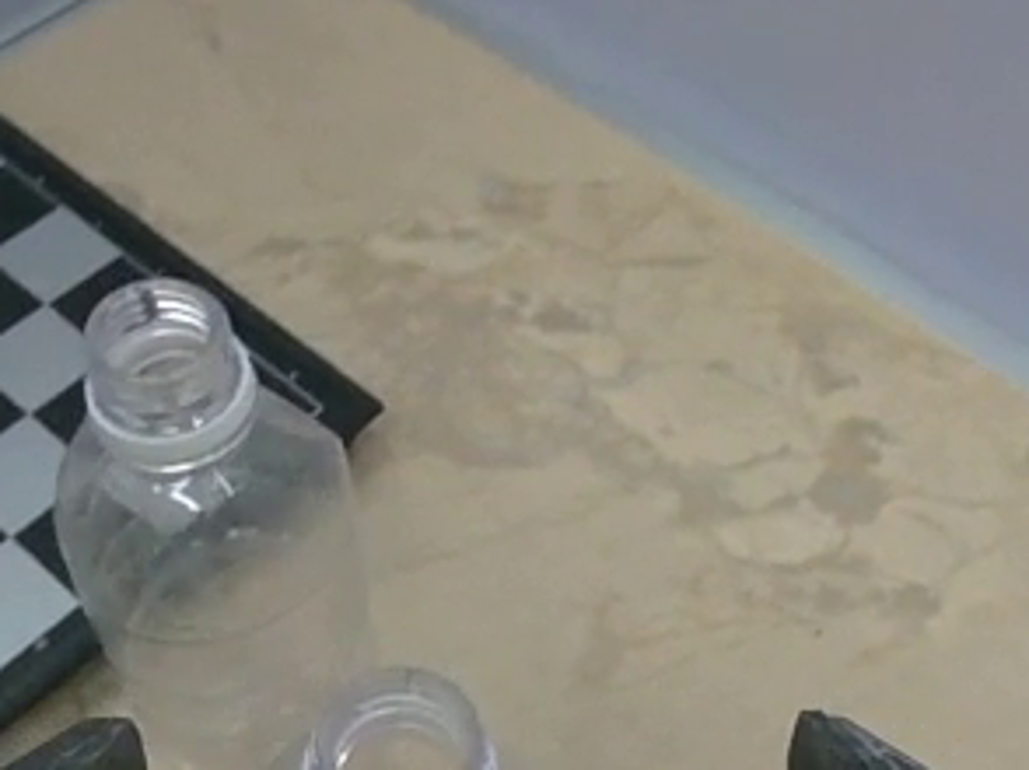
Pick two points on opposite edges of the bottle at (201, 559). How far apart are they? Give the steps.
Actual size ≈ 6.3 cm
Endpoints: (84, 610), (351, 496)
Size in pixels = sqrt((351 - 84)^2 + (610 - 496)^2) = 290 px
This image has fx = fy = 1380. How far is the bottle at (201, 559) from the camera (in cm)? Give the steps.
Depth = focal length * actual size / size in pixels = 1380 * 6.3 / 290 = 30.0 cm
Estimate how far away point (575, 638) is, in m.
0.453
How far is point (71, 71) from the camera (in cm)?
59.4
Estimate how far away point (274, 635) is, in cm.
29.9
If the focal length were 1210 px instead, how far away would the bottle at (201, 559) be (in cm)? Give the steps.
Depth = focal length * actual size / size in pixels = 1210 * 6.3 / 290 = 26.3 cm
